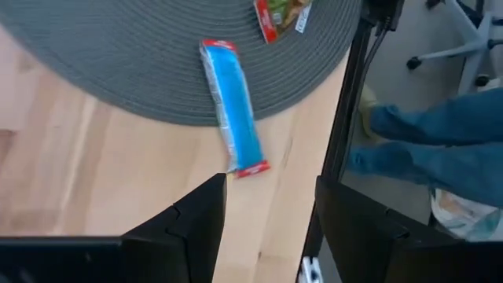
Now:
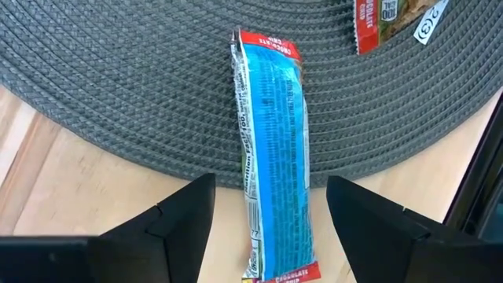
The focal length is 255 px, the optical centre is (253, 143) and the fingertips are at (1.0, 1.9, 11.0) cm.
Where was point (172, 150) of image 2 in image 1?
[177, 110]
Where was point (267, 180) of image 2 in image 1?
[232, 117]
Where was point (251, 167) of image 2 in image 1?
[221, 110]
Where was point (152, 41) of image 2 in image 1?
[154, 50]
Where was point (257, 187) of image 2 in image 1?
[226, 119]
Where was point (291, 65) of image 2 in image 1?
[233, 54]
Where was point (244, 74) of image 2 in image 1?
[210, 62]
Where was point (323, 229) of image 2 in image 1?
[265, 140]
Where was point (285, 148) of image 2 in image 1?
[237, 97]
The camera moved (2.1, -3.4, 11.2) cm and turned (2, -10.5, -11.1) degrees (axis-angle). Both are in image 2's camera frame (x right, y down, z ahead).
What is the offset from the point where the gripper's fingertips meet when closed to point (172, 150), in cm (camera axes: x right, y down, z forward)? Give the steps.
Match in image 1: (177, 110)
Lens distortion: small
With the camera's turn undone = (177, 110) rotated by (-2, 10.5, 11.1) degrees = (232, 111)
Disparity in x = 232 - 172 = 60 px
Pixels from centre = 232 - 253 = -21 px
Depth = (focal length × move right - pixels from centre × move ahead) / disparity = (255 × 2.1 - (-21) × 11.2) / 60 = (535.5 - (-235.2)) / 60 = 770.7 / 60 = 12.8 cm
Right of the camera = (x - centre x) × depth / focal length = (172 - 253) × 12.8 / 255 = -4.1 cm
Down from the camera = (y - centre y) × depth / focal length = (150 - 143) × 12.8 / 255 = 0.4 cm
Offset = (right, down, depth) - fingertips = (-4.1, 0.4, 12.8) - (1.0, 1.9, 11.0) = (-5.1, -1.5, 1.8) cm
Between the fingers? no
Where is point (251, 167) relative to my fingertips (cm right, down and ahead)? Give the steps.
Match in image 1: (221, 110)
Lens distortion: small
With the camera's turn undone = (221, 110) rotated by (-2, 10.5, 11.1) degrees = (274, 118)
Disparity in y = 118 - 167 = -49 px
Pixels from centre = 118 - 143 = -25 px
Depth = (focal length × move down - pixels from centre × move ahead) / disparity = (255 × (-3.4) - (-25) × 11.2) / (-49) = (-867 - (-280)) / (-49) = -587 / (-49) = 12.0 cm
Right of the camera = (x - centre x) × depth / focal length = (251 - 253) × 12.0 / 255 = -0.1 cm
Down from the camera = (y - centre y) × depth / focal length = (167 - 143) × 12.0 / 255 = 1.1 cm
Offset = (right, down, depth) - fingertips = (-0.1, 1.1, 12.0) - (1.0, 1.9, 11.0) = (-1.1, -0.8, 1.0) cm
Between the fingers? maybe
